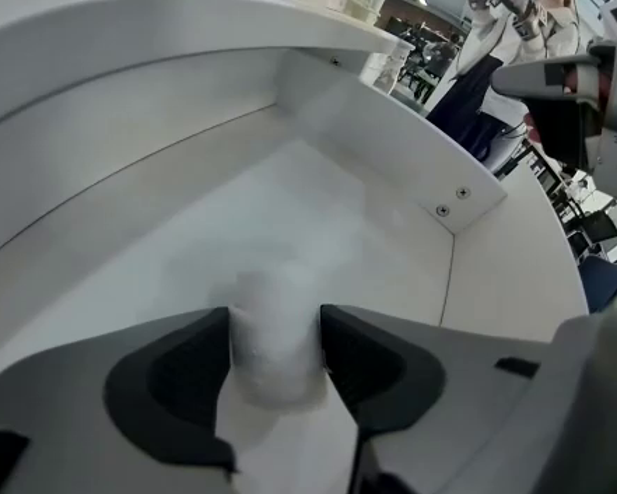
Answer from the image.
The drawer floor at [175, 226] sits 0.13 meters from the camera.
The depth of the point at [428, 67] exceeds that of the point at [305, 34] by 2.85 meters.
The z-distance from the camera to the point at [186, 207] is 0.14 meters.
